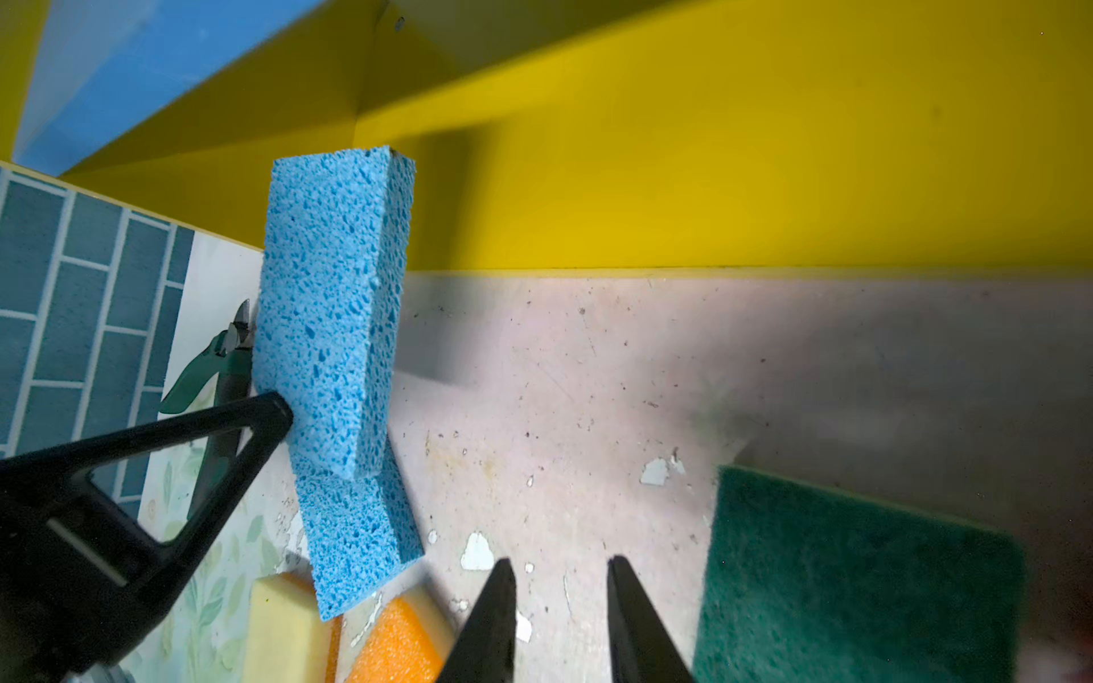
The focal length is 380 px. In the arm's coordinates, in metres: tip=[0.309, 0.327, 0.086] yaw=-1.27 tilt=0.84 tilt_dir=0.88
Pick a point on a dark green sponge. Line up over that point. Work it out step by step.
Dark green sponge: at (858, 579)
Where the gripper would land: (551, 576)
Offset right in the image ≈ 0.065 m
Offset up in the image ≈ -0.006 m
Image right, in the arm's axes = (cos(yaw), sin(yaw)) = (cos(-1.27), sin(-1.27)) = (0.296, -0.955)
Image up, in the arm's axes = (-sin(yaw), cos(yaw)) = (0.955, 0.296)
Move = offset right × image right + offset up × image up = 0.065 × (0.296, -0.955) + (-0.006) × (0.955, 0.296) = (0.014, -0.064) m
New position = tip + move = (0.309, 0.327) + (0.014, -0.064) = (0.323, 0.263) m
Length of the move = √(0.014² + (-0.064)²) = 0.066 m
Lined up to begin with (within 0.02 m)? 0.066 ≥ 0.02, so no
